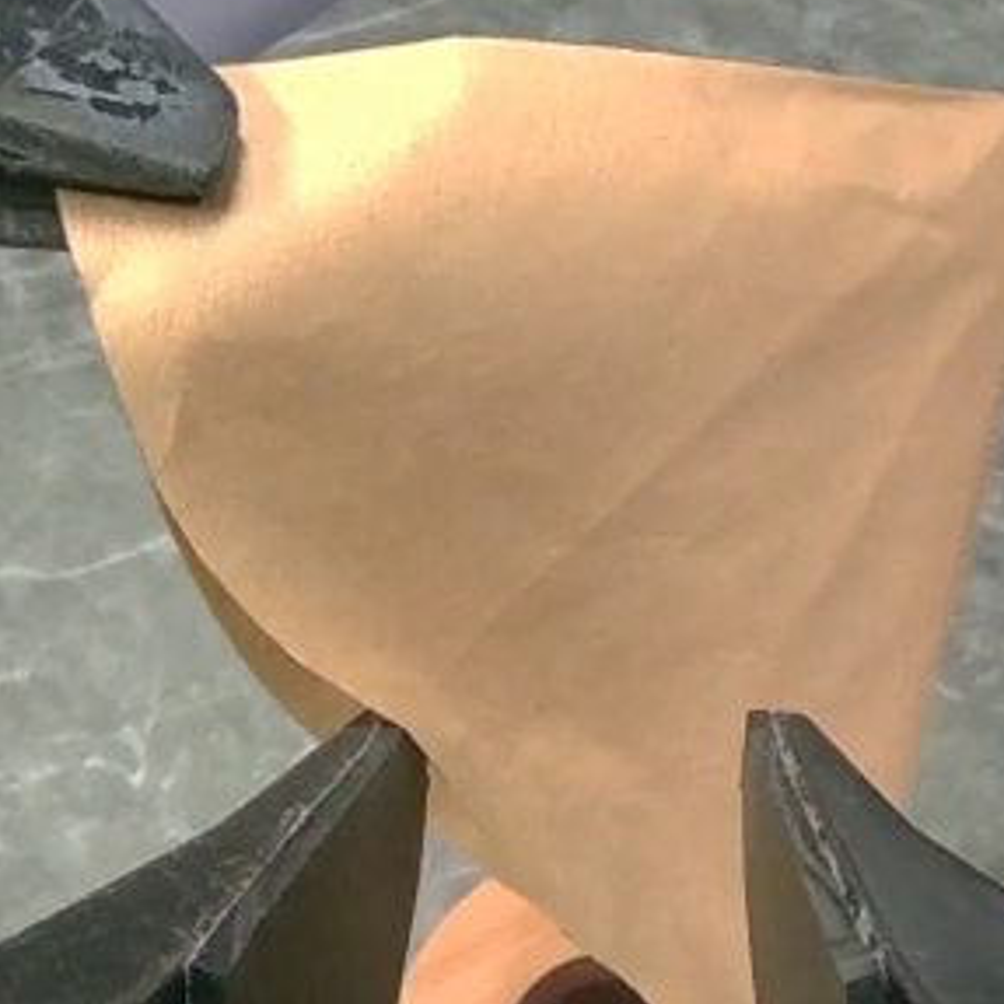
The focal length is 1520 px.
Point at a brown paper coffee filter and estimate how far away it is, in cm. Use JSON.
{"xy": [564, 334], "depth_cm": 13.9}
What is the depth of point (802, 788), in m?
0.12
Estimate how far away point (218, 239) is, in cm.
13.1
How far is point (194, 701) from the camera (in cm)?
56.3
